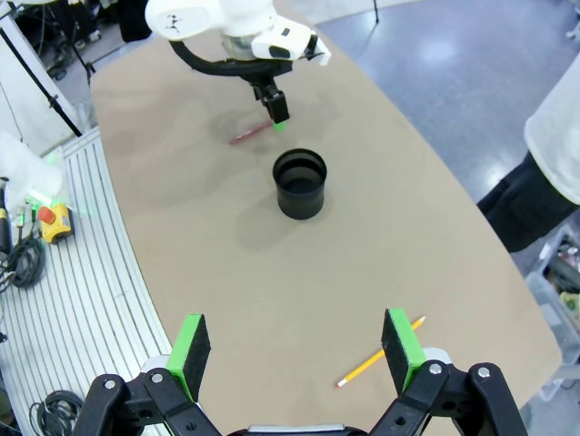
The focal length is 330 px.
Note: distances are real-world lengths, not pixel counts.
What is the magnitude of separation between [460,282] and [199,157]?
54.1 centimetres

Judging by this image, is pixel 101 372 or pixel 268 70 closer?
pixel 268 70

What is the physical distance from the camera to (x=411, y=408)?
7.8 cm

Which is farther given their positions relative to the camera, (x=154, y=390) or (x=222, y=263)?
(x=222, y=263)

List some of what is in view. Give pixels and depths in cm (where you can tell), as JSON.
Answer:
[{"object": "yellow pencil-like pen", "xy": [362, 368], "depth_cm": 46.8}, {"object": "black mesh pen holder", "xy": [300, 184]}]

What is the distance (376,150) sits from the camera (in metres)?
0.618

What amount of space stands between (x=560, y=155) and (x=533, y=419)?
1303 millimetres

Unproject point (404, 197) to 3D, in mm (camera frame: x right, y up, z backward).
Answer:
(208, 37, -578)

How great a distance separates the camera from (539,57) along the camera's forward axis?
2.063 meters

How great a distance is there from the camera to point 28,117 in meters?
1.462

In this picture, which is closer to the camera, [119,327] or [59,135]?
[119,327]

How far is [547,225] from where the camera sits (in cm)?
81.0

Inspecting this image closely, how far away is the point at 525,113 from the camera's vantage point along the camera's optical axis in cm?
181.5

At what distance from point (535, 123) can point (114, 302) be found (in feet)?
3.816

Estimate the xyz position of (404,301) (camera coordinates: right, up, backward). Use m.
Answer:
(0.187, -0.137, -0.510)

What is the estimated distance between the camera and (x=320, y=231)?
562mm

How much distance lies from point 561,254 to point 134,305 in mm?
1757

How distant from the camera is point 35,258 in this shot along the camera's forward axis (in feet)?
2.248
